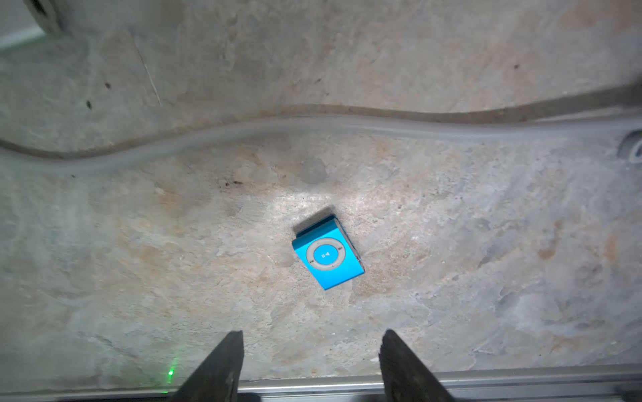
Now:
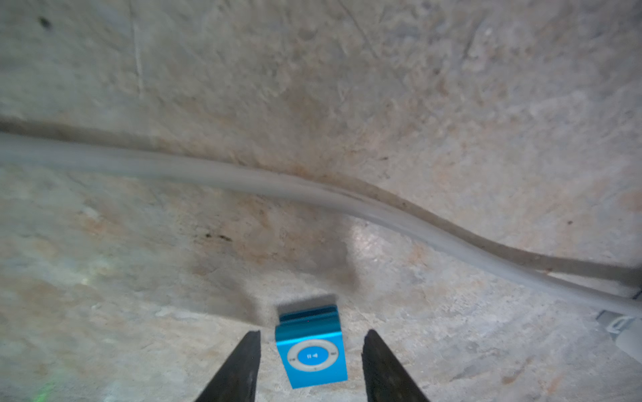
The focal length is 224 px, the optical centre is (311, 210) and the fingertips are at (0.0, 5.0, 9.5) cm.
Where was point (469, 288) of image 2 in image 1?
[446, 164]
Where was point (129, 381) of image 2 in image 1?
[218, 314]
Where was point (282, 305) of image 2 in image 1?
[295, 225]
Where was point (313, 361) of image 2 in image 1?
[328, 260]
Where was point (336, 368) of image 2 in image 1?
[349, 263]
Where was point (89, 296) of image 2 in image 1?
[176, 251]
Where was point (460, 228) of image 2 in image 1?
[408, 113]
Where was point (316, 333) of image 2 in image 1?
[321, 234]
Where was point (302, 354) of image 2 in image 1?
[317, 254]
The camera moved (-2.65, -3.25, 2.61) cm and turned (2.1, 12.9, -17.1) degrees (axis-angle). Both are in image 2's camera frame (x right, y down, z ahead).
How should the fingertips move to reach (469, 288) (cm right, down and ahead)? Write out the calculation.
Same point in image 1: (446, 164)
Lens distortion: small, but non-square pixels can throw off triangulation
Depth by eye ≈ 10.0 cm
Right of the camera ≈ 7.1 cm
Down from the camera ≈ 3.2 cm
Offset = (right, down, depth) - fingertips = (7.1, 3.2, 10.0) - (0.0, 5.0, 9.5) = (7.1, -1.8, 0.5) cm
Would closing now pinch that exact spot? no
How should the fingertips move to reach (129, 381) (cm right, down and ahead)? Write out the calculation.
Same point in image 1: (218, 314)
Lens distortion: small
With the camera's turn undone = (218, 314) rotated by (-2.1, -12.9, 17.1) degrees = (115, 295)
Shift in y = 295 - 381 = -86 px
Pixels from centre = 295 - 210 = 85 px
Depth = (focal length · move down - pixels from centre · move ahead) / shift = (224 · (-3.25) - 85 · 2.61) / (-86) = (-728 - 221.85) / (-86) = -949.85 / (-86) = 11.0 cm
Right of the camera ≈ -9.0 cm
Down from the camera ≈ 7.8 cm
Offset = (right, down, depth) - fingertips = (-9.0, 7.8, 11.0) - (0.0, 5.0, 9.5) = (-9.0, 2.8, 1.5) cm
Would closing now pinch that exact spot? no
